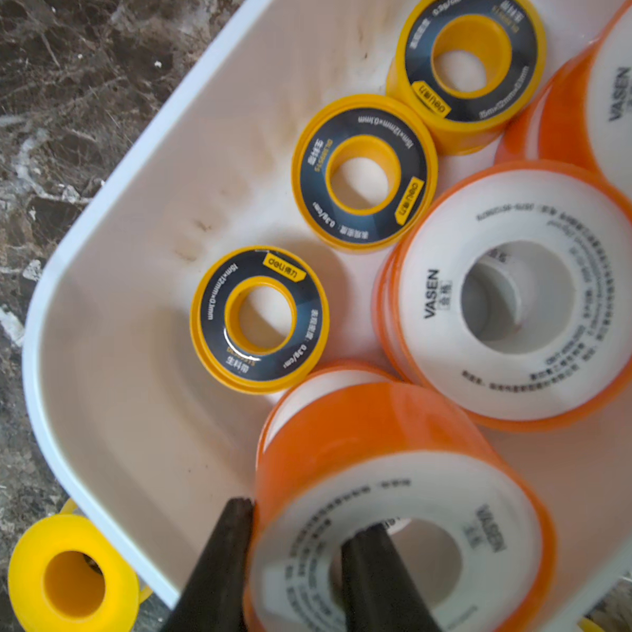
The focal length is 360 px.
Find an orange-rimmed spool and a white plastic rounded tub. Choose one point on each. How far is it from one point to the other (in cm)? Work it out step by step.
Orange-rimmed spool: at (379, 454), depth ≈ 7.1 cm
White plastic rounded tub: at (147, 437), depth ≈ 12.9 cm
Difference in the image plane ≈ 7.3 cm
Depth difference = 12.9 − 7.1 = 5.8 cm
Distance = √(difference in the image plane² + depth difference²) = √(7.3² + 5.8²) = 9.3 cm
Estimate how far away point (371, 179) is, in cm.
15.4
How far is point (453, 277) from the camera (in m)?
0.106
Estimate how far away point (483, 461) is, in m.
0.073
